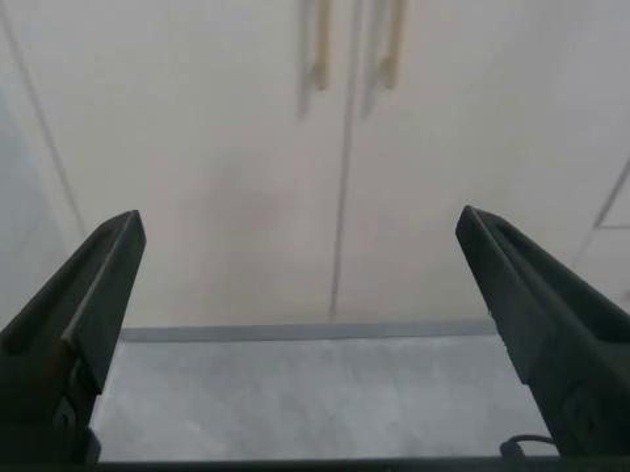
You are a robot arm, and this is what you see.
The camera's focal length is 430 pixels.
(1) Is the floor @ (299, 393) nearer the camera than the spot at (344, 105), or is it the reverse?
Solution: The spot at (344, 105) is nearer.
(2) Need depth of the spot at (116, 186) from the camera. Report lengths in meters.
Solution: Looks like 0.604 meters.
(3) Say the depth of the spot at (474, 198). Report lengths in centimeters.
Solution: I'd estimate 67.9 centimeters.
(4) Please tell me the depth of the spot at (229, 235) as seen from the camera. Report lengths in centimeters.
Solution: Its depth is about 67.5 centimeters.
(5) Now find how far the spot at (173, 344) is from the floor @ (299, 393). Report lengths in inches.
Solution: 11.4 inches
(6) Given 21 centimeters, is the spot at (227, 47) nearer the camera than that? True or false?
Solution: False
